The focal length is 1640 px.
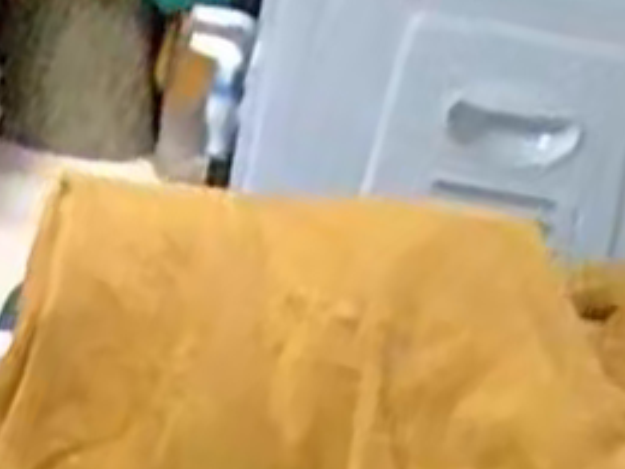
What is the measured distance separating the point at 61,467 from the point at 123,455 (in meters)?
0.024

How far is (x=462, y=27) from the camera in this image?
998 millimetres

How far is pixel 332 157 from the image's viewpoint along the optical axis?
3.985 feet

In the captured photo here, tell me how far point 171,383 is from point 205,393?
0.013m

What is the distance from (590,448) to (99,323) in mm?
176

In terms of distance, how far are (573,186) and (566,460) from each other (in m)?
0.432

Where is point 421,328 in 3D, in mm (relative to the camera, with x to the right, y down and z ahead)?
(40, 34, 596)

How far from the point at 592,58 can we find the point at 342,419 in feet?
1.525

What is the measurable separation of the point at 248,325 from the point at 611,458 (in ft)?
0.449

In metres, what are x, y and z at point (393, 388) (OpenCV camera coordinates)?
(0.028, 0.054, 0.577)

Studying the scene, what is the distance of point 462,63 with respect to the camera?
1023mm

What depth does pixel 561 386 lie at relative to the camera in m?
0.591

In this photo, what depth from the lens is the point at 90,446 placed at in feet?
1.743

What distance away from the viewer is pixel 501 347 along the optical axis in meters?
0.618

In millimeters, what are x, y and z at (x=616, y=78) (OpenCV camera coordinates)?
(168, -86, 923)

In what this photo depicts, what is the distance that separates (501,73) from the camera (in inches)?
39.77

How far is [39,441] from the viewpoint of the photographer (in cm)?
53.2

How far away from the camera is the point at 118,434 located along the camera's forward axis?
0.537 metres
